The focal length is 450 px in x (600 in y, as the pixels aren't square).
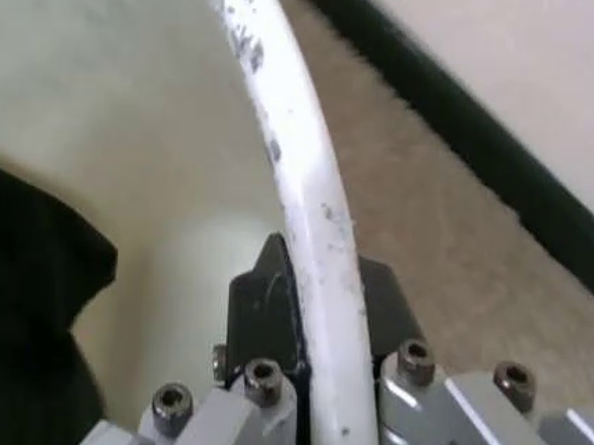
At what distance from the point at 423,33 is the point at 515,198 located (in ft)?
0.431

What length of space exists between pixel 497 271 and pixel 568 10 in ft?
0.589

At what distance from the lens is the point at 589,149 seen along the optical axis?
314mm

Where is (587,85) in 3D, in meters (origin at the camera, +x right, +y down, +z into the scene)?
(0.168, -0.059, 0.283)

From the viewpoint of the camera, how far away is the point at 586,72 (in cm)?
27.8

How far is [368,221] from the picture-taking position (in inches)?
15.71

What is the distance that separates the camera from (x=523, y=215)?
39.5 centimetres

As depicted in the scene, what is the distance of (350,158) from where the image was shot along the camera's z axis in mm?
408

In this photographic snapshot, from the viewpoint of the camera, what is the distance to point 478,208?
15.89 inches

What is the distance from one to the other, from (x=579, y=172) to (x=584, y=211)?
3.1 cm

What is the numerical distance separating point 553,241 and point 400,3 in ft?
0.635

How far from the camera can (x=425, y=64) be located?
36.8 centimetres

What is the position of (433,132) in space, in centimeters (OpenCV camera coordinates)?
(11.7, -5.8, 41.1)

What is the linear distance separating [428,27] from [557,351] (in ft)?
0.733

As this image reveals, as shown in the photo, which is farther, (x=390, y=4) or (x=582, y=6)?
(x=390, y=4)

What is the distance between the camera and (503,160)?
375 millimetres

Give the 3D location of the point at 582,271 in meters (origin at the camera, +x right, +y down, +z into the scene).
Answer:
(0.228, 0.030, 0.386)

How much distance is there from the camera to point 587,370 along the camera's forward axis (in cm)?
38.3

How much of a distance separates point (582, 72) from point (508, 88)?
0.050 meters

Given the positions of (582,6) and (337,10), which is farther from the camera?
(337,10)
